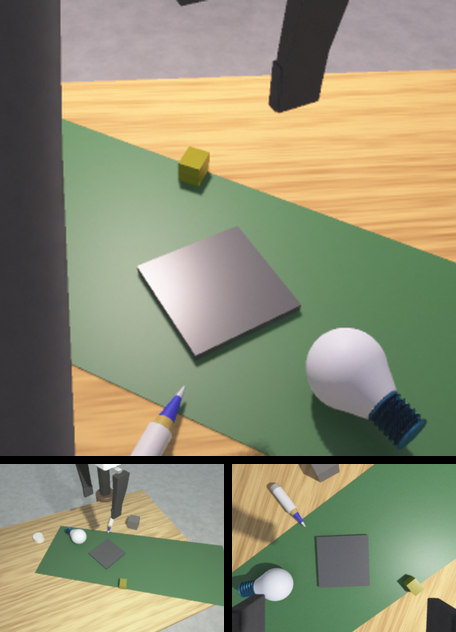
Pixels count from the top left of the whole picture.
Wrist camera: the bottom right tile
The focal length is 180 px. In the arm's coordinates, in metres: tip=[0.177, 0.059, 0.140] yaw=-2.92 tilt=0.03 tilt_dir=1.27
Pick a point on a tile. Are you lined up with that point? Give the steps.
Tile: pixel (343, 561)
Spot straight below the gripper: (346, 563)
Offset right in the picture ≈ -0.004 m
Offset up in the picture ≈ 0.004 m
Picture right, in the arm's axes = (cos(yaw), sin(yaw)) = (cos(-2.92), sin(-2.92)) = (-0.976, -0.220)
Picture up, in the arm's axes = (-sin(yaw), cos(yaw)) = (0.220, -0.976)
Move = offset right * picture right + offset up * picture up = -0.004 * (-0.976, -0.220) + 0.004 * (0.220, -0.976) = (0.005, -0.003) m
Goal = tip + move = (0.177, 0.059) + (0.005, -0.003) = (0.182, 0.056) m
Distance to move = sqrt(0.005^2 + (-0.003)^2) = 0.006 m
Lined up (within 0.02 m)? 0.006 < 0.02, so yes
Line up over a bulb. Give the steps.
Bulb: pixel (269, 585)
Spot straight below the gripper: (346, 563)
Offset right in the picture ≈ -0.115 m
Offset up in the picture ≈ -0.028 m
Picture right, in the arm's axes = (cos(yaw), sin(yaw)) = (cos(-2.92), sin(-2.92)) = (-0.976, -0.220)
Picture up, in the arm's axes = (-sin(yaw), cos(yaw)) = (0.220, -0.976)
Move = offset right * picture right + offset up * picture up = -0.115 * (-0.976, -0.220) + (-0.028) * (0.220, -0.976) = (0.106, 0.053) m
Goal = tip + move = (0.177, 0.059) + (0.106, 0.053) = (0.283, 0.112) m
Distance to move = sqrt(0.106^2 + 0.053^2) = 0.119 m
Lined up to begin with (within 0.02 m)? 0.119 >= 0.02, so no
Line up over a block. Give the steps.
Block: pixel (413, 585)
Spot straight below the gripper: (346, 563)
Offset right in the picture ≈ 0.115 m
Offset up in the picture ≈ -0.032 m
Picture right, in the arm's axes = (cos(yaw), sin(yaw)) = (cos(-2.92), sin(-2.92)) = (-0.976, -0.220)
Picture up, in the arm's axes = (-sin(yaw), cos(yaw)) = (0.220, -0.976)
Move = offset right * picture right + offset up * picture up = 0.115 * (-0.976, -0.220) + (-0.032) * (0.220, -0.976) = (-0.119, 0.006) m
Goal = tip + move = (0.177, 0.059) + (-0.119, 0.006) = (0.058, 0.065) m
Distance to move = sqrt((-0.119)^2 + 0.006^2) = 0.119 m
Lined up to begin with (within 0.02 m)? 0.119 >= 0.02, so no
